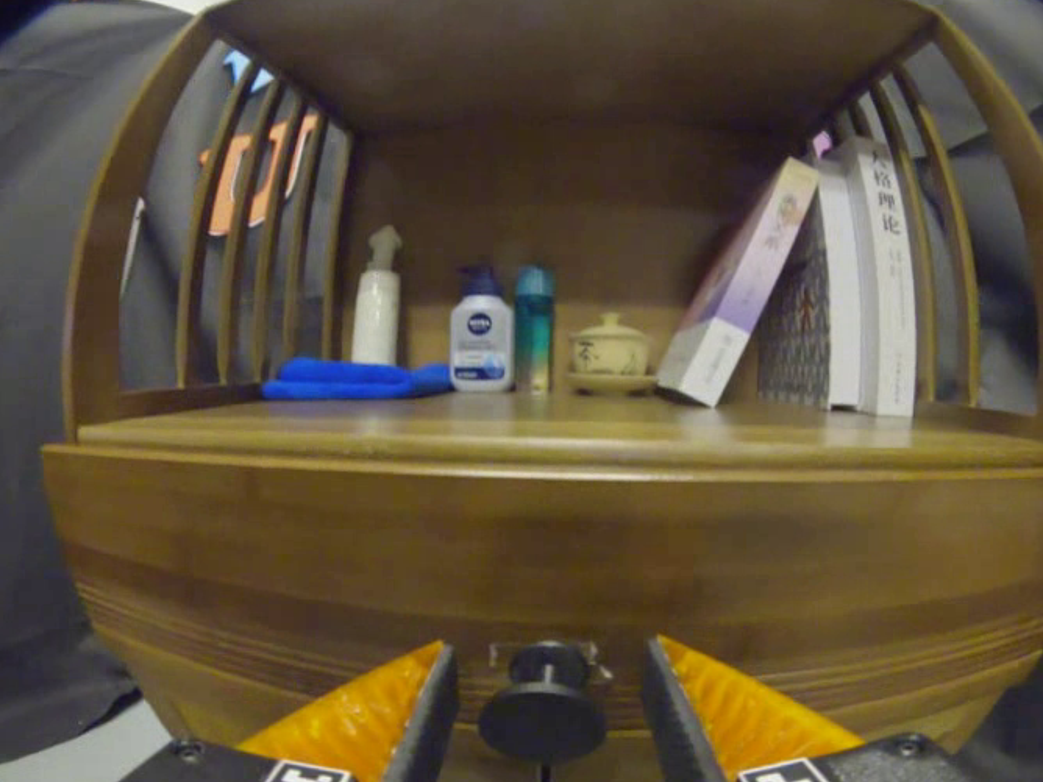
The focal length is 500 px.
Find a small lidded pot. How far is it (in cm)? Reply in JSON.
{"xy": [609, 345], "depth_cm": 41.8}
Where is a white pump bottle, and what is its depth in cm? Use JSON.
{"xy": [375, 302], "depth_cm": 45.5}
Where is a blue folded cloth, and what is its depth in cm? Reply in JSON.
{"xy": [355, 380], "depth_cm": 37.5}
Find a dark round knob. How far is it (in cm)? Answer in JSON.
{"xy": [545, 707], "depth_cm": 11.7}
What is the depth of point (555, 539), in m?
0.159
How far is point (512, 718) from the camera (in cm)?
11.8
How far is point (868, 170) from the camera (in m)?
0.277
